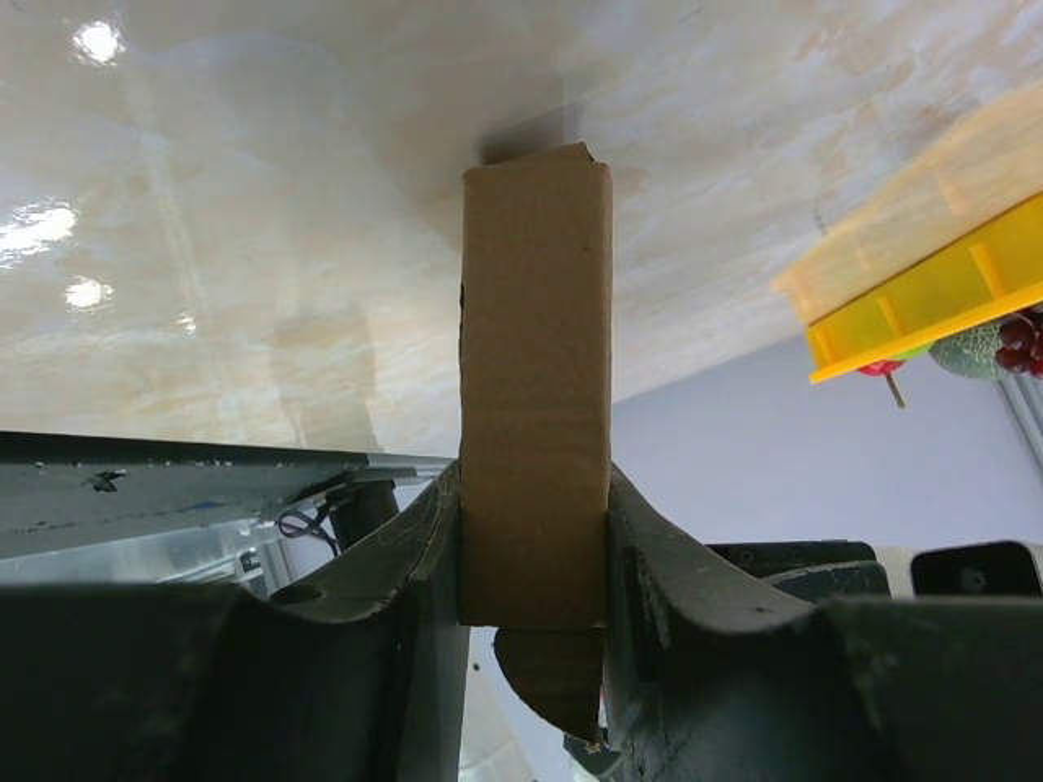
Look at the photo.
Check the length of the plain brown cardboard box. In mm, please. Digits only.
86
Tell me if the plain brown cardboard box would slide into a 60 millimeters opening without touching the sides.
Yes.
So how far away from us is the plain brown cardboard box in this picture? In mm, please. Digits only.
114
